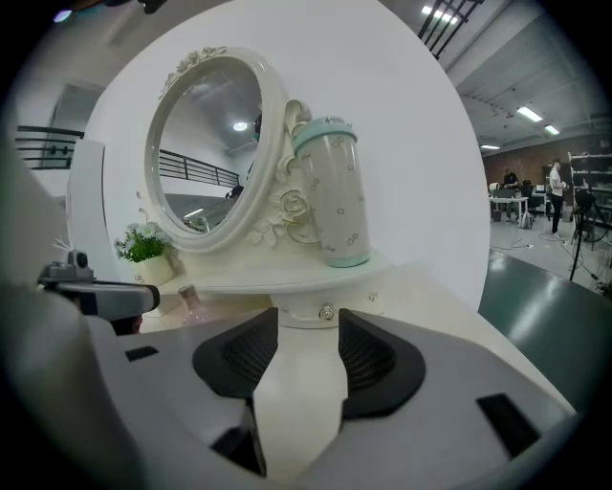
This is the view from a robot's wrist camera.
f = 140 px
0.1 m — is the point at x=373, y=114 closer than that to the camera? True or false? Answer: false
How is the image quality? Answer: It is a wide fisheye view with dark corners, fairly even lighting and slightly soft detail.
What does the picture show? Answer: A gripper faces a cream vanity with an oval mirror, a potted plant and a tall pale container with a mint-green lid, in a large indoor workspace.
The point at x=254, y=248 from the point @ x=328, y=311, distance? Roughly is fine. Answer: Roughly 0.21 m.
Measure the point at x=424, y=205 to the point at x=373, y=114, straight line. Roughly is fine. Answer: About 0.23 m, straight-line.
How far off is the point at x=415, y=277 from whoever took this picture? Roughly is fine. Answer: Close to 0.29 m.
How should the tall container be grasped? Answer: Around its middle, gently, keeping it upright.
